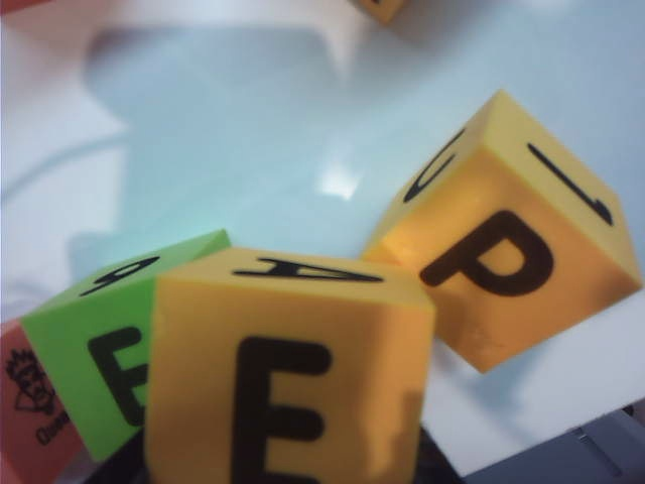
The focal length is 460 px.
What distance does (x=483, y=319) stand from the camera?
0.12 meters

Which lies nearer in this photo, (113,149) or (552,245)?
(552,245)

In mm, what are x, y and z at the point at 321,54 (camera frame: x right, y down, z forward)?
(-3, -64, 156)

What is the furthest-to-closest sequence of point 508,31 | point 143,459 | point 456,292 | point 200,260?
point 508,31 → point 456,292 → point 200,260 → point 143,459

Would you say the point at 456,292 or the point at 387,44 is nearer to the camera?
the point at 456,292

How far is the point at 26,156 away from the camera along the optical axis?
0.545ft

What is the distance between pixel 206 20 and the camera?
15.4 cm

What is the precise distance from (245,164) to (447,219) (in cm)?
8.2

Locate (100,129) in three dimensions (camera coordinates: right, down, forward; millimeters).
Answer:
(-82, -40, 163)

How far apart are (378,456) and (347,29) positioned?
13.1cm

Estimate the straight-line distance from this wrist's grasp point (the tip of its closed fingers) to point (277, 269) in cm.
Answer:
3.3

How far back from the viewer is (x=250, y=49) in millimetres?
156

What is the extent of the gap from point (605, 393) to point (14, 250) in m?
0.24

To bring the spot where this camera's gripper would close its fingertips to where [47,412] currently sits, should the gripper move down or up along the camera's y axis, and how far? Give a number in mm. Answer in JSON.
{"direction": "down", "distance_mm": 21}

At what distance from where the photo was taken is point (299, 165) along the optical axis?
0.17m

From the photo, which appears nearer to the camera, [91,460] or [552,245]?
[552,245]

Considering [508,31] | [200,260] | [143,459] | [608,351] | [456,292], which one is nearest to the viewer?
[143,459]

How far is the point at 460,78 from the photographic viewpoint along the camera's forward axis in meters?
0.16

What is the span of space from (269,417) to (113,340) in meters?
0.07

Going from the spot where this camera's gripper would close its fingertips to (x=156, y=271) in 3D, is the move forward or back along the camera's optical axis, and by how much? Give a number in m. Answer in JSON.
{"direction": "forward", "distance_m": 0.034}

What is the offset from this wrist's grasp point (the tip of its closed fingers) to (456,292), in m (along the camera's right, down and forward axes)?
(0.043, -0.025, 0.028)

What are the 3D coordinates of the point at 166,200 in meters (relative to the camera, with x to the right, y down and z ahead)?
(-0.061, -0.016, 0.170)

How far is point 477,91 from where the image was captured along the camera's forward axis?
15.8cm

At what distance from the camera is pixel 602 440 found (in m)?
0.46

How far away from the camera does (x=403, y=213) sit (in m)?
0.13

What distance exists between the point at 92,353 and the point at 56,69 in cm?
10.0

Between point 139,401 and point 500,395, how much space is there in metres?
0.14
